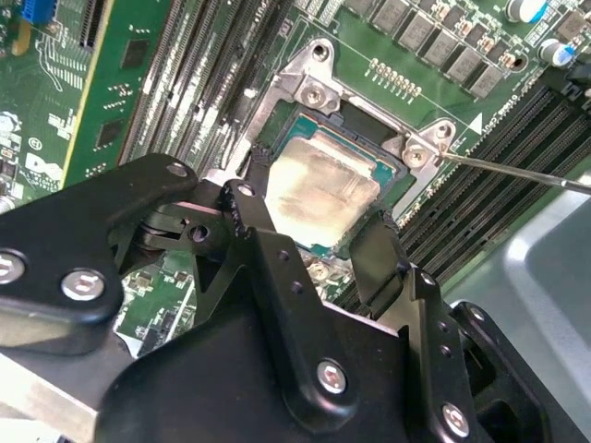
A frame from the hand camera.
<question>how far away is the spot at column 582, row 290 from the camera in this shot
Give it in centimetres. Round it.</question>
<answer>14 centimetres</answer>
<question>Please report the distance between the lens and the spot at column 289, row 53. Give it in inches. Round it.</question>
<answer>5 inches</answer>
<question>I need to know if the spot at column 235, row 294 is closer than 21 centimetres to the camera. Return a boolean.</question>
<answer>True</answer>
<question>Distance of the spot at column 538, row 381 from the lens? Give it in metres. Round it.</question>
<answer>0.09 metres</answer>
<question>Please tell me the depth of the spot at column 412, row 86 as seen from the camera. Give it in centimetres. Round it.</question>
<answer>13 centimetres</answer>
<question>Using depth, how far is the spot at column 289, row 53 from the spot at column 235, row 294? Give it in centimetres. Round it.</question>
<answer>8 centimetres</answer>
